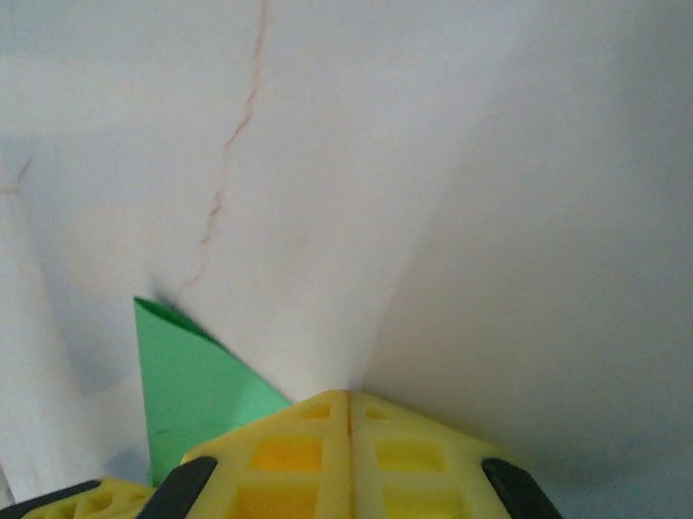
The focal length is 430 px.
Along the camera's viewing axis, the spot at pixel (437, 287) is 7.2 centimetres out.
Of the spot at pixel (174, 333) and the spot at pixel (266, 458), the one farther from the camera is the spot at pixel (174, 333).
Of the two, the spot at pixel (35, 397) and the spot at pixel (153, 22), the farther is the spot at pixel (35, 397).
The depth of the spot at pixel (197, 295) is 12.1 centimetres.
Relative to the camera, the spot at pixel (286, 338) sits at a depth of 10.1 centimetres.
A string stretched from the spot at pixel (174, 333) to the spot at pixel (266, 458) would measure 7.2 centimetres.
